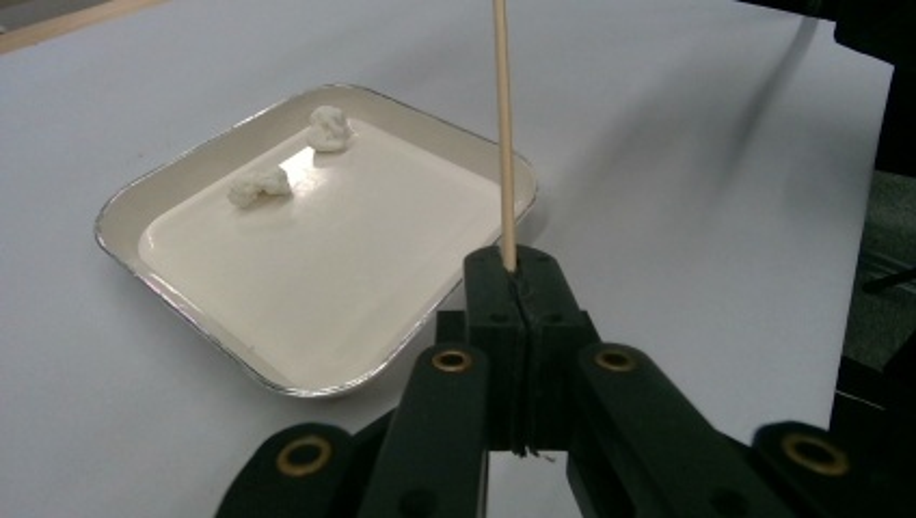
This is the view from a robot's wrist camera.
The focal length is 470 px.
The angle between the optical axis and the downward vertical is 41°.
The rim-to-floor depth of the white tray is 1.6 cm.
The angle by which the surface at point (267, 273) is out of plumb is 89°.
